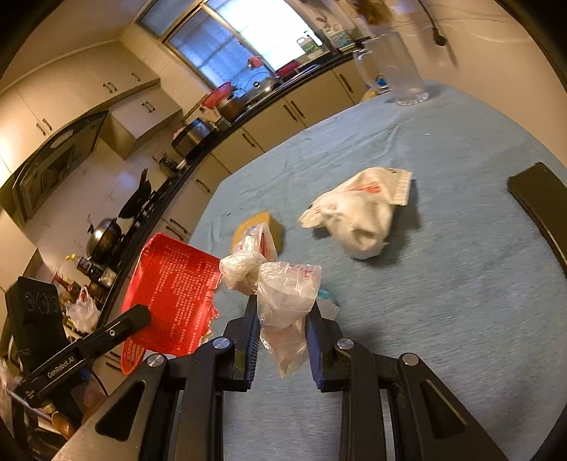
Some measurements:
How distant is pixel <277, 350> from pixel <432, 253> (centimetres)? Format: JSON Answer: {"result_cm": 14.3}
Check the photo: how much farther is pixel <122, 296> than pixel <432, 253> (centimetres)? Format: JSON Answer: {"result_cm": 62.9}
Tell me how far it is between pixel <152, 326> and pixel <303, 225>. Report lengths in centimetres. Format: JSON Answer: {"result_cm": 18.8}
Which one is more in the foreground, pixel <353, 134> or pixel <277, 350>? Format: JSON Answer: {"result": "pixel <277, 350>"}
